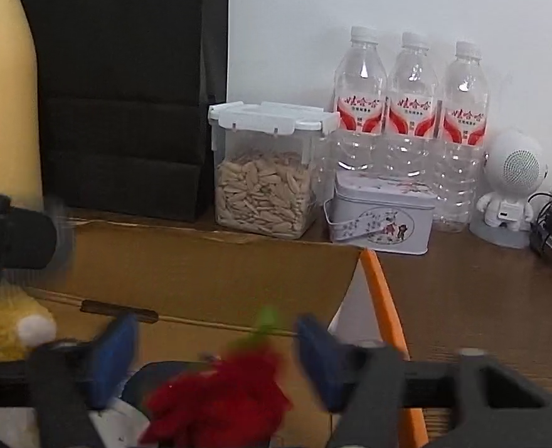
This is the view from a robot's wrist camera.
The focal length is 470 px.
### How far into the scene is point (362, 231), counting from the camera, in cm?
46.6 cm

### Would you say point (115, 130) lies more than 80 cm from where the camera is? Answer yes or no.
no

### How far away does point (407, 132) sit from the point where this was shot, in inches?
20.3 in

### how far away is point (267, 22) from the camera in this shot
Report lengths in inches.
21.2 in

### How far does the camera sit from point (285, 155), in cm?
45.1 cm

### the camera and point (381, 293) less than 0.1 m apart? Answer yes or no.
no

